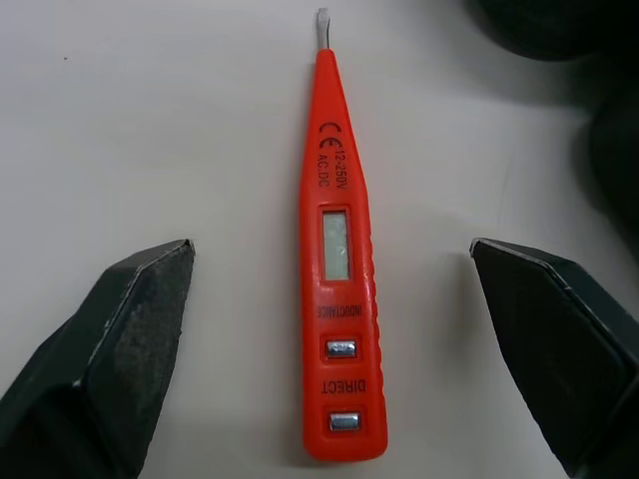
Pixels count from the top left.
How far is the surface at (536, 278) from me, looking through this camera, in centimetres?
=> 7.2 centimetres
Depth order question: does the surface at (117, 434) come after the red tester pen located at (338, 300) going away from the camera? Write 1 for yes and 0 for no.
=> 0
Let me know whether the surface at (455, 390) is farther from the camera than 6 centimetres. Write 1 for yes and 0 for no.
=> 1
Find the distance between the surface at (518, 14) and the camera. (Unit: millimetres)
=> 117 millimetres
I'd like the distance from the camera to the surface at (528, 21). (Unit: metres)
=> 0.117 metres
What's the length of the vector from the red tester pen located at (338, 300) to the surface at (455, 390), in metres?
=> 0.035 metres
